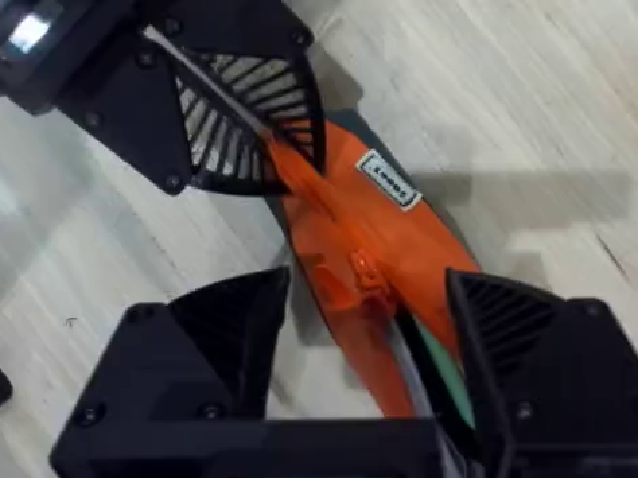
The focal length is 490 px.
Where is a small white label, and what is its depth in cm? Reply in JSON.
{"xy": [373, 166], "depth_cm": 25.7}
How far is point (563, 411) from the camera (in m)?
0.108
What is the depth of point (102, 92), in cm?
17.6
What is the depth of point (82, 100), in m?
0.175
